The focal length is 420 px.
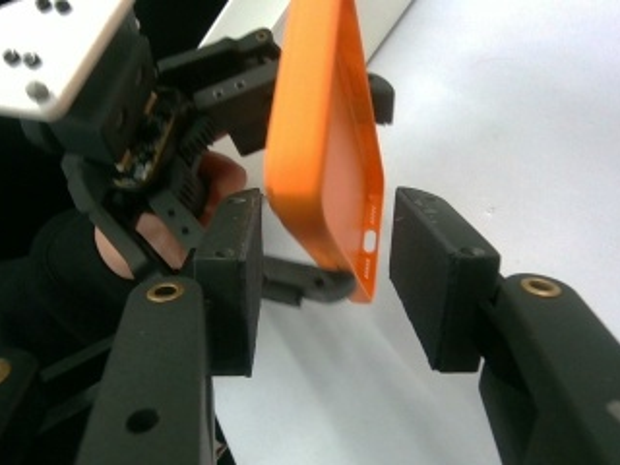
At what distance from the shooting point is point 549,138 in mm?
242

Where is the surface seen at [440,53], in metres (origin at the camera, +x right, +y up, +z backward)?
(0.097, 0.134, -0.316)

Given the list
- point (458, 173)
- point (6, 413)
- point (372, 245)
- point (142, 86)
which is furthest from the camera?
point (458, 173)

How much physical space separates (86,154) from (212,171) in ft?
0.232

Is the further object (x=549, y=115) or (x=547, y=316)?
(x=549, y=115)

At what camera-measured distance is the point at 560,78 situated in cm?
25.0

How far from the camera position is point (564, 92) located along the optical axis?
0.245m

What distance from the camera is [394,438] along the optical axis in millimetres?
238

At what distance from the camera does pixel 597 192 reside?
8.49 inches

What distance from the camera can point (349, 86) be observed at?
171mm

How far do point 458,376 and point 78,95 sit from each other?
0.219 metres

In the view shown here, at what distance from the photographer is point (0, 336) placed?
0.957ft

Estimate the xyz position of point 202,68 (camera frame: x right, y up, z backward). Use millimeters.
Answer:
(-49, 74, -189)

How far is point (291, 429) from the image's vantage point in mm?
284

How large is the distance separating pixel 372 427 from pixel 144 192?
0.604ft

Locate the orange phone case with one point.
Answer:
(324, 146)

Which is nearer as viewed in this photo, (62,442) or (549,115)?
(62,442)

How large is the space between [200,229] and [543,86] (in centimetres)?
22.2
